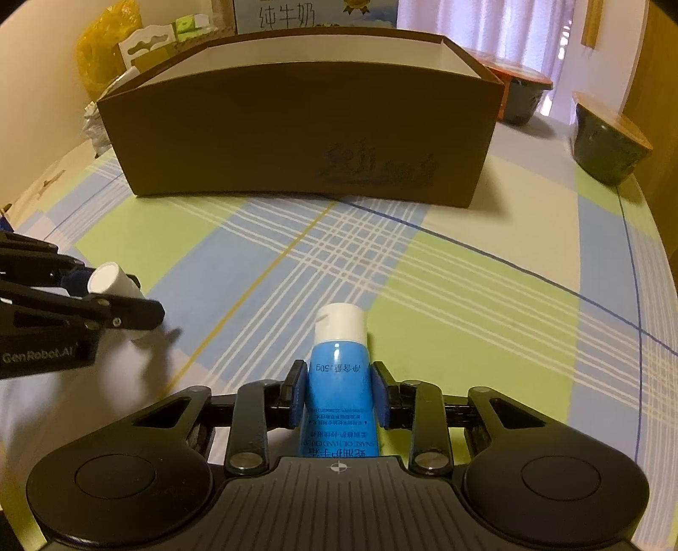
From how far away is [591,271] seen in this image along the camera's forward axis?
8.36 inches

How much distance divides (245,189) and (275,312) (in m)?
0.132

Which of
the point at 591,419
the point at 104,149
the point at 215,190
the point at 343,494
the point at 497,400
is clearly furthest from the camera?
the point at 104,149

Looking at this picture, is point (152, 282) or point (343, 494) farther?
point (152, 282)

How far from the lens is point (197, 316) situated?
0.632ft

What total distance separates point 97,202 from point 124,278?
0.772 ft

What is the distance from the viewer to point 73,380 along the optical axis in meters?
0.158

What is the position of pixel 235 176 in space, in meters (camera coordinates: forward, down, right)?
(0.253, -0.102, -0.089)

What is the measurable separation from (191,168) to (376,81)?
0.573 ft

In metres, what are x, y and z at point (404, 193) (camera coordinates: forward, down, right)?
(0.251, -0.083, 0.055)

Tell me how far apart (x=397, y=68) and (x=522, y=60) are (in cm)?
122.4

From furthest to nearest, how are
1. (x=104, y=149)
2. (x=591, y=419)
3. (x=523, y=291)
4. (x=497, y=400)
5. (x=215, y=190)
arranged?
(x=104, y=149) > (x=215, y=190) > (x=523, y=291) > (x=591, y=419) > (x=497, y=400)

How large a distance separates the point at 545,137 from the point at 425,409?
1.593 feet

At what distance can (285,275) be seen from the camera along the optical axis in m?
0.213

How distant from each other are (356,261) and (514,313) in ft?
0.381

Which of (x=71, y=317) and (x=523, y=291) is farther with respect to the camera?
(x=523, y=291)

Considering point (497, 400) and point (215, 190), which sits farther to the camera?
point (215, 190)

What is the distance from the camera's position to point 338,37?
12.56 inches

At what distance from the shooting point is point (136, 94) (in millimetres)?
182

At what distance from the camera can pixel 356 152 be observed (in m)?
0.225

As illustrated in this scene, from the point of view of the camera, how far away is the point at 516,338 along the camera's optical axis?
7.13 inches

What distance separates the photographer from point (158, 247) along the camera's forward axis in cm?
23.2

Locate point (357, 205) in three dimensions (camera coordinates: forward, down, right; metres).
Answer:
(0.258, -0.073, 0.016)
